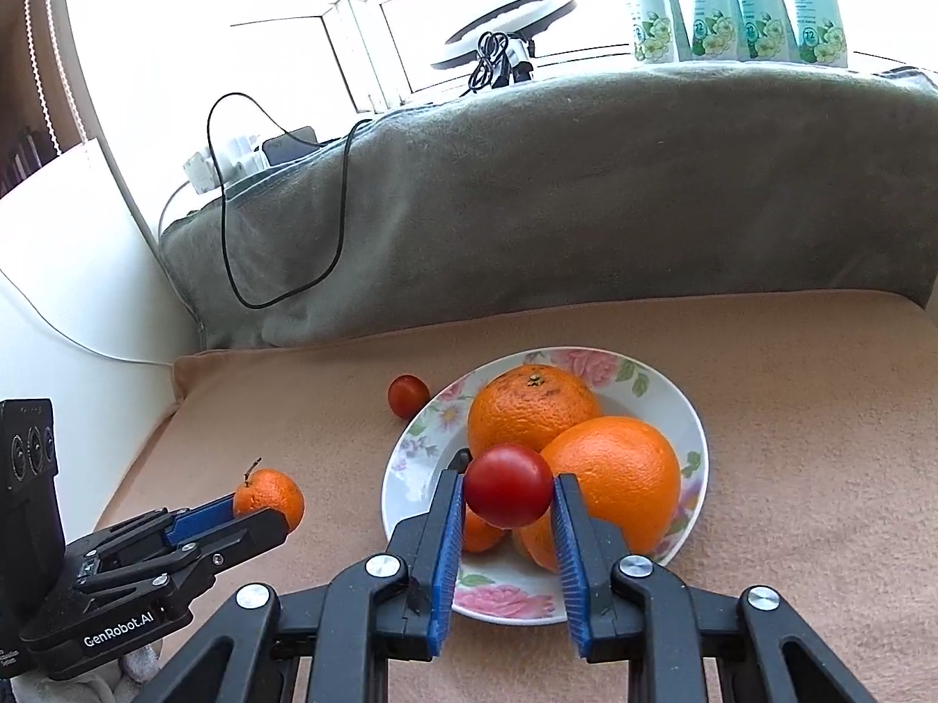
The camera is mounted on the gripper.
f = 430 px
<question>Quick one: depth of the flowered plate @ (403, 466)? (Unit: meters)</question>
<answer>about 0.248 m</answer>
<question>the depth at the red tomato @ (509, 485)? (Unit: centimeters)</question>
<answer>about 11.0 cm</answer>
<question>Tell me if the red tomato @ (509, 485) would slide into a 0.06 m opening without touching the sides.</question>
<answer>yes</answer>
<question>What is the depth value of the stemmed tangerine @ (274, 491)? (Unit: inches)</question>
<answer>about 6.9 in</answer>
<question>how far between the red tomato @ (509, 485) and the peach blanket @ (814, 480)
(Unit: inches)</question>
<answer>about 7.4 in</answer>
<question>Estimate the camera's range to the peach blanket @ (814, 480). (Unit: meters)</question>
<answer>about 0.186 m</answer>
